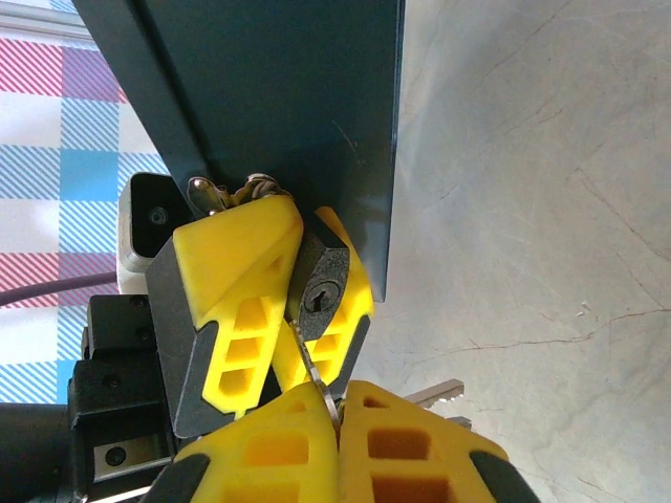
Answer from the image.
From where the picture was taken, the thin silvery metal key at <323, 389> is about 85 millimeters away.
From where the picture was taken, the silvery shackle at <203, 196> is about 127 millimeters away.
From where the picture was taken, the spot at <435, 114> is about 229 millimeters away.
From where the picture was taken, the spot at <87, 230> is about 682 millimeters away.
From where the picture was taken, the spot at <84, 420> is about 131 millimeters away.
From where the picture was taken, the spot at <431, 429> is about 70 millimeters away.
